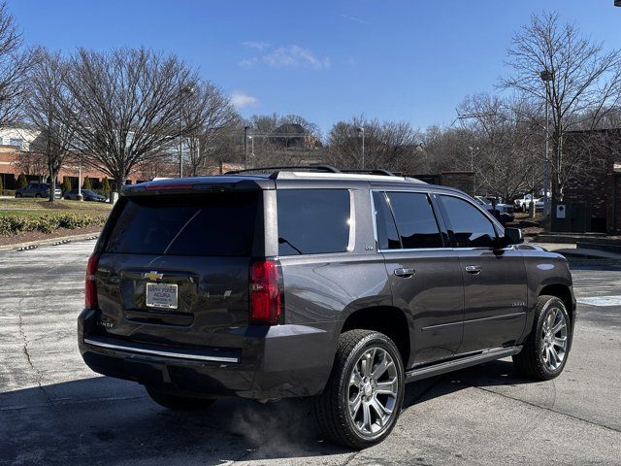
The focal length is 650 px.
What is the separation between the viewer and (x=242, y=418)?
16.9ft

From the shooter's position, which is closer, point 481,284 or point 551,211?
point 481,284

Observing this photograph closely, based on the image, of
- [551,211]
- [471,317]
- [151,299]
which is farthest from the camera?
[551,211]

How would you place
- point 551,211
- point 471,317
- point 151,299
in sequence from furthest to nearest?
1. point 551,211
2. point 471,317
3. point 151,299

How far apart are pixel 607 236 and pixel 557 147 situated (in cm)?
534

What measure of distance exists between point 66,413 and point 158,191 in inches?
81.2

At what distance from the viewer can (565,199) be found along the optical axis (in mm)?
33250

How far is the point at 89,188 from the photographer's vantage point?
7569 centimetres

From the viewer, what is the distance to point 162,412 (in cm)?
531

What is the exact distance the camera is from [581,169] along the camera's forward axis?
2964 cm

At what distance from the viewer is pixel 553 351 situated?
638 cm

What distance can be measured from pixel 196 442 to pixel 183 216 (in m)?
1.60

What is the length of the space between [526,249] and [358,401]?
8.48 feet

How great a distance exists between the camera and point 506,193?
3591 centimetres

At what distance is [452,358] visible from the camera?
5.25 m

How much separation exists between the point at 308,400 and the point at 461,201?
7.13 ft

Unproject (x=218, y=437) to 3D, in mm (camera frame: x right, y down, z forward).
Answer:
(-664, 1479, 4715)

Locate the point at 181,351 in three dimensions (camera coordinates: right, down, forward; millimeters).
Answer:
(-811, 750, 4109)

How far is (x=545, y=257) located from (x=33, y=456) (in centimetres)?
468

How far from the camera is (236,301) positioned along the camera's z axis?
3.97 metres

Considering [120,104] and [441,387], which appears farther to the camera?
[120,104]

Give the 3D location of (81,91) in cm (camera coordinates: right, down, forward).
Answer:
(-1113, -685, 3159)

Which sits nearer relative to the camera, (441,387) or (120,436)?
(120,436)
